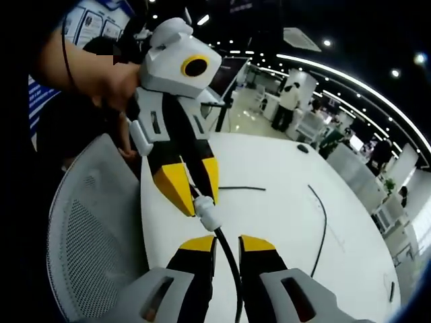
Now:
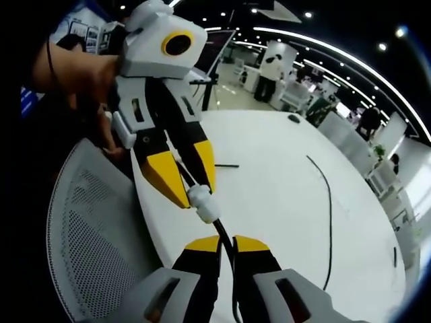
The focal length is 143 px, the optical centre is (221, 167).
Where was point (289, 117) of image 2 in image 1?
[298, 146]
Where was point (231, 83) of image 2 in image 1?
[252, 109]
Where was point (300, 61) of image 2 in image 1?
[319, 92]
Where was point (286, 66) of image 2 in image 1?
[305, 95]
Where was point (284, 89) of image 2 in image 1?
[300, 120]
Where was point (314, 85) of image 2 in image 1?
[330, 117]
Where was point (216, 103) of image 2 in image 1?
[235, 127]
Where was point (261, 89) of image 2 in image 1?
[279, 118]
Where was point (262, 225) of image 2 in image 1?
hidden
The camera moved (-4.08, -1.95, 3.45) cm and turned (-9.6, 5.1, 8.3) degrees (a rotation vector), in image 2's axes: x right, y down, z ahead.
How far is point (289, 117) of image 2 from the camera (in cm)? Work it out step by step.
Match in image 1: (298, 146)
Lens distortion: too large to triangulate
Estimated depth ≈ 85.2 cm
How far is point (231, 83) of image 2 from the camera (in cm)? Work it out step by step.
Match in image 1: (252, 109)
Lens distortion: too large to triangulate
Estimated depth ≈ 409.9 cm
